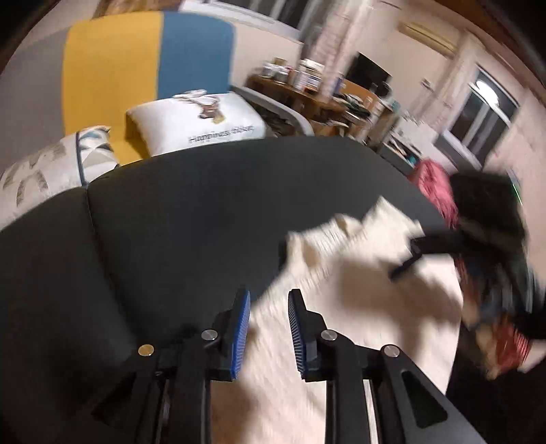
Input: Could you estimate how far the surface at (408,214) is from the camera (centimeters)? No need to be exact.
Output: approximately 45 centimeters
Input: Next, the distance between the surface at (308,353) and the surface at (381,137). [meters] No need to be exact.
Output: approximately 3.13 meters
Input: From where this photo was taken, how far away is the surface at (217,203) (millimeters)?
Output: approximately 283 millimeters
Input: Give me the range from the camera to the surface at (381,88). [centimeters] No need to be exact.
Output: approximately 177 centimeters
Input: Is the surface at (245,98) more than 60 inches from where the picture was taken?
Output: no
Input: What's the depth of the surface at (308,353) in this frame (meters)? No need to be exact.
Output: approximately 0.07 meters
